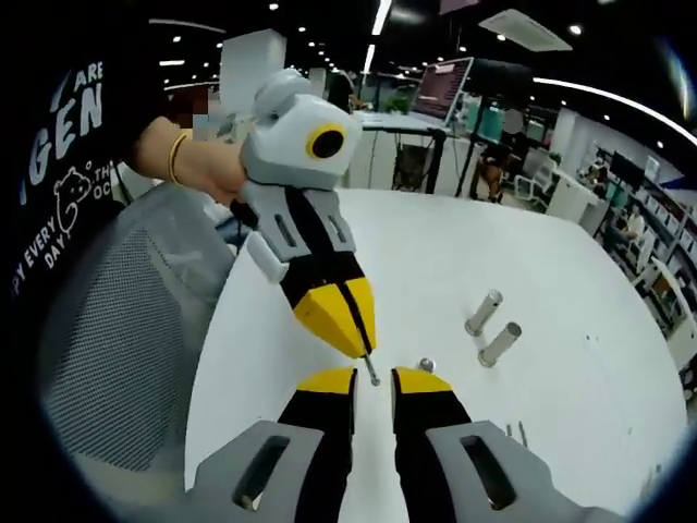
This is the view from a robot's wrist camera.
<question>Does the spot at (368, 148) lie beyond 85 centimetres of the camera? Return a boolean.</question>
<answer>True</answer>
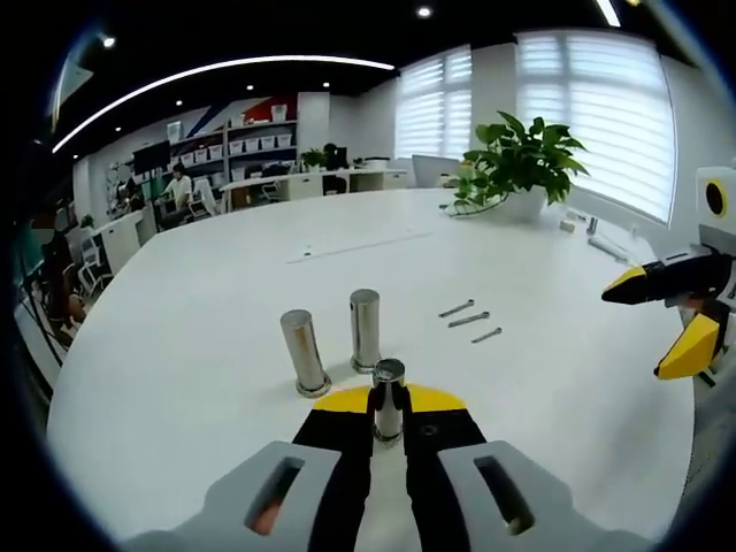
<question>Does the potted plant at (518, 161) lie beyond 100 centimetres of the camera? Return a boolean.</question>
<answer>False</answer>
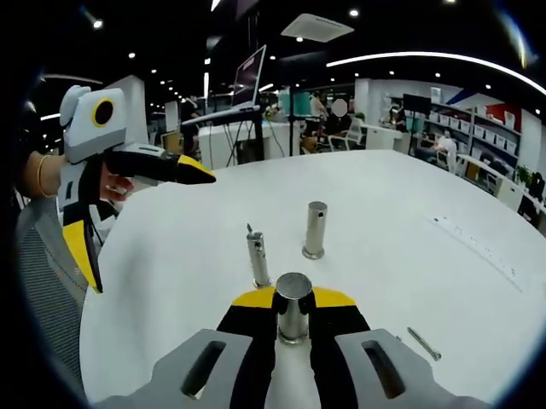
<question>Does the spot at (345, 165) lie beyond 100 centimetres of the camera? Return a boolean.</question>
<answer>False</answer>
